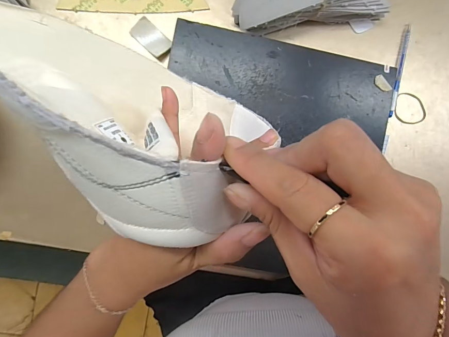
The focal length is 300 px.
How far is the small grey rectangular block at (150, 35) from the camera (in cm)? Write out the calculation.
Endpoints: (135, 23), (168, 54)
True span ≈ 6.0 cm
Span in the image = √((168 − 135)² + (54 − 23)²) = 45 px
Distance from the camera = focal length × true span / span in the image = 300 × 6.0 / 45 = 40.0 cm
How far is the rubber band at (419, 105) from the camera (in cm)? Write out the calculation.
Endpoints: (393, 112), (426, 112)
True span ≈ 4.8 cm
Span in the image = 426 − 393 = 33 px
Distance from the camera = focal length × true span / span in the image = 300 × 4.8 / 33 = 43.6 cm
